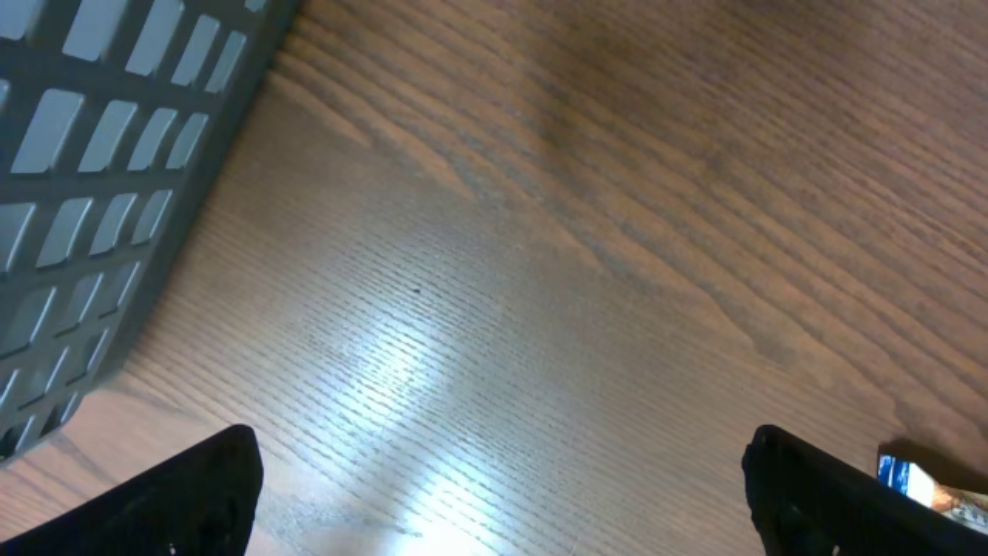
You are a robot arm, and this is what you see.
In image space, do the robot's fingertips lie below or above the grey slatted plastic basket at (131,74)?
below
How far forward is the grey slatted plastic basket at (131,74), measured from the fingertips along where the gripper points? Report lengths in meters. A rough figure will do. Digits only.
0.10
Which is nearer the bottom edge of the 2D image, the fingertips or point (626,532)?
point (626,532)
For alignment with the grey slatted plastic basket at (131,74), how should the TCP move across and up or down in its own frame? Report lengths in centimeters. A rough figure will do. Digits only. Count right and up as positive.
(-11, 6)
